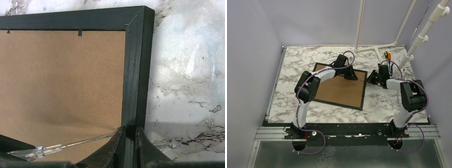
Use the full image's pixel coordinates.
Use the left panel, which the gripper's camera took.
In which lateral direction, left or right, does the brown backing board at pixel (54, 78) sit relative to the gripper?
For the brown backing board at pixel (54, 78), it's left.

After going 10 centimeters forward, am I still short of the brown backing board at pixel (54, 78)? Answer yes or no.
no

